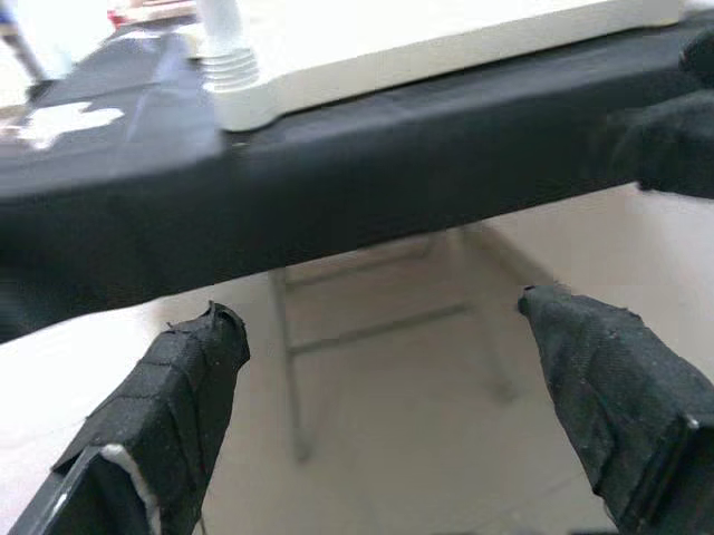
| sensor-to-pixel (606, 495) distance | 0.073 m. |
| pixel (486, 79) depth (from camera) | 0.402 m. |
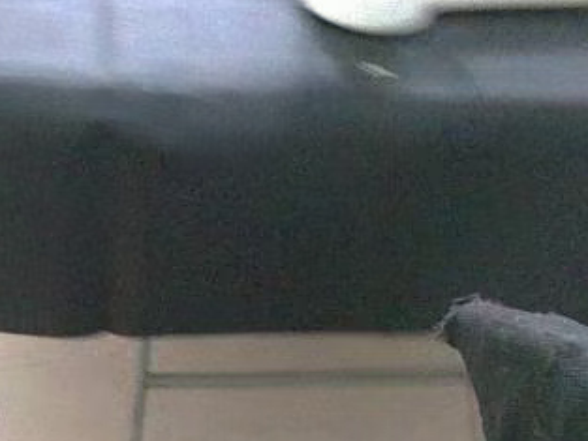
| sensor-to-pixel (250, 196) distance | 0.277 m. |
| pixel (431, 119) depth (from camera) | 0.279 m. |
